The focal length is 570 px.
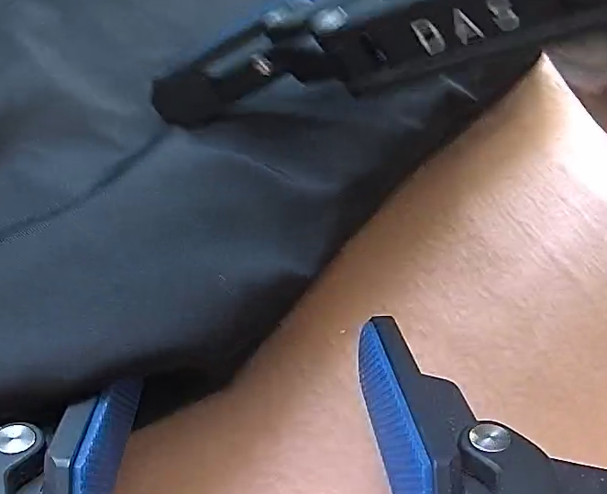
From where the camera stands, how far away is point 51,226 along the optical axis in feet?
0.377

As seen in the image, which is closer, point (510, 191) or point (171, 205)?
point (171, 205)

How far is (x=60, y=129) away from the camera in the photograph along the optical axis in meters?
0.146

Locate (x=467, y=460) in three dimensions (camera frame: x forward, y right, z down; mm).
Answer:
(80, 25, 33)

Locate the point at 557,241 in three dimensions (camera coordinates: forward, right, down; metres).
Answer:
(0.198, 0.096, 0.000)

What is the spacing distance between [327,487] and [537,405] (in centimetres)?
7.2

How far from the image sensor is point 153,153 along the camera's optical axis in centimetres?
13.7

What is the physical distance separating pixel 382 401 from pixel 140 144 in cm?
9.4

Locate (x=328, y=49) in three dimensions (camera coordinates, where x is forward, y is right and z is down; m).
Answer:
(0.111, 0.006, -0.040)

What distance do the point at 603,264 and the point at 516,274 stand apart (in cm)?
5.0

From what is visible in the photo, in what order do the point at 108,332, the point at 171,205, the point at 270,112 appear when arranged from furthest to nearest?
1. the point at 270,112
2. the point at 171,205
3. the point at 108,332

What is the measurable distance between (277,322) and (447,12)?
0.078 metres

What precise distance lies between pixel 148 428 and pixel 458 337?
91mm

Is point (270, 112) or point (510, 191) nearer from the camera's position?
point (270, 112)

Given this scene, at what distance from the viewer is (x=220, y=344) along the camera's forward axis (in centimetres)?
11.7

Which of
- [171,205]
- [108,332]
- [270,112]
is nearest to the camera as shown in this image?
[108,332]

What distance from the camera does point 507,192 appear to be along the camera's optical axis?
203mm

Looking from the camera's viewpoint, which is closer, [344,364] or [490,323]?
[344,364]

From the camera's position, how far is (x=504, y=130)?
0.226 m

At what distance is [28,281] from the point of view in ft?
0.348

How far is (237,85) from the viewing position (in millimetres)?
142

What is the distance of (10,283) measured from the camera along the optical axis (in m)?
0.105

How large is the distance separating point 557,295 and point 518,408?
0.048 meters
